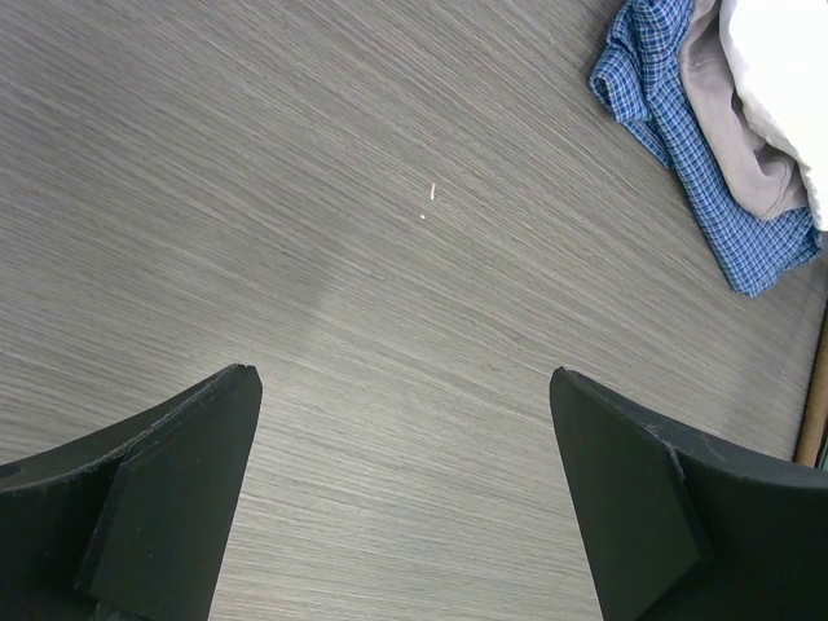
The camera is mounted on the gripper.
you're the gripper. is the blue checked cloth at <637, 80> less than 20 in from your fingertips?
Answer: Yes
